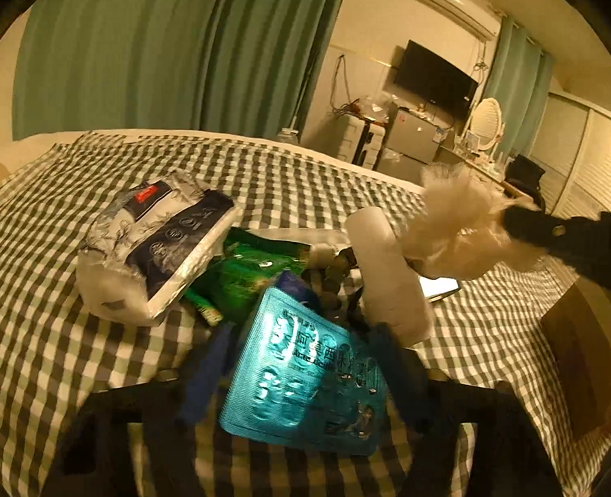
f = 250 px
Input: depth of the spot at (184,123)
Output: 1.587 meters
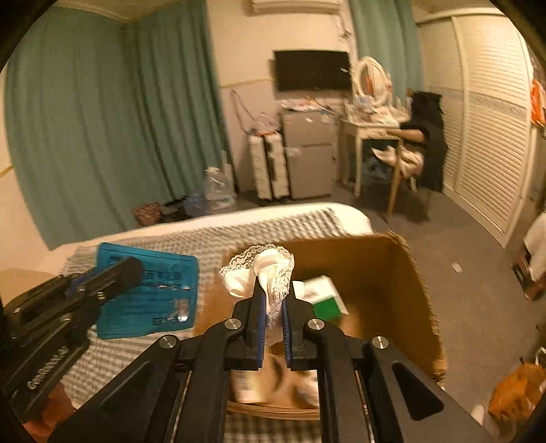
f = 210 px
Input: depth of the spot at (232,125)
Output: 1.861 meters
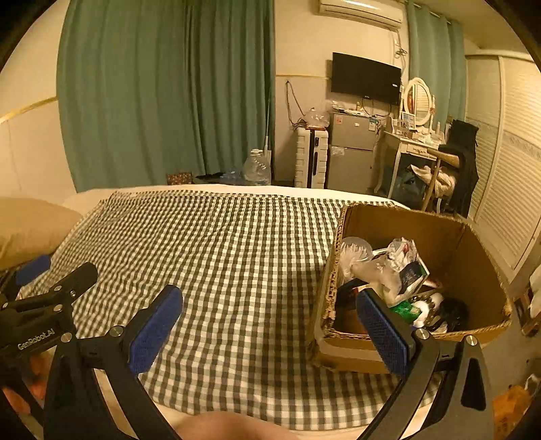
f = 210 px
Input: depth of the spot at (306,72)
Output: 1.591 meters
